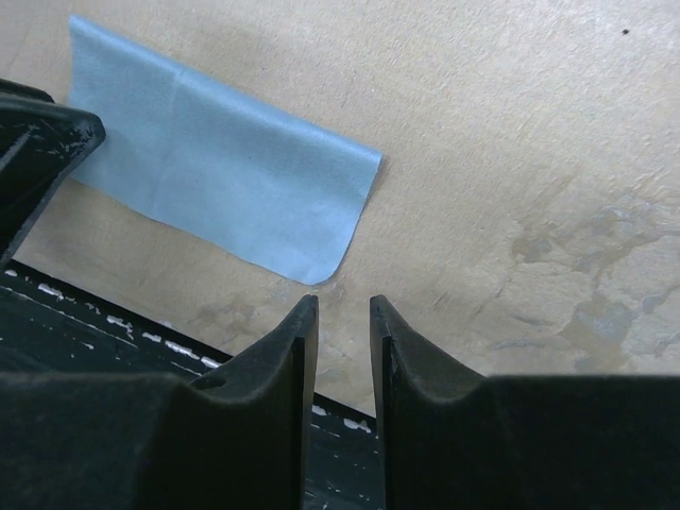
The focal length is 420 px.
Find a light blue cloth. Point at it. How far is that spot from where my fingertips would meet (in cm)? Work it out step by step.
Where the fingertips would meet: at (343, 305), depth ≈ 15.0 cm
Light blue cloth: at (223, 167), depth ≈ 18.2 cm
Ahead = object depth - fingertip depth = 18.2 - 15.0 = 3.2 cm
Right of the fingertips ≈ -5.3 cm
Down from the fingertips ≈ -5.7 cm
Total distance = sqrt(ahead^2 + right^2 + down^2) = sqrt(3.2^2 + (-5.3)^2 + (-5.7)^2) = 8.4 cm
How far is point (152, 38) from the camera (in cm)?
17.4
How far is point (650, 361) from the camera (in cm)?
17.8
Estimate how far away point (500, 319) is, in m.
0.183
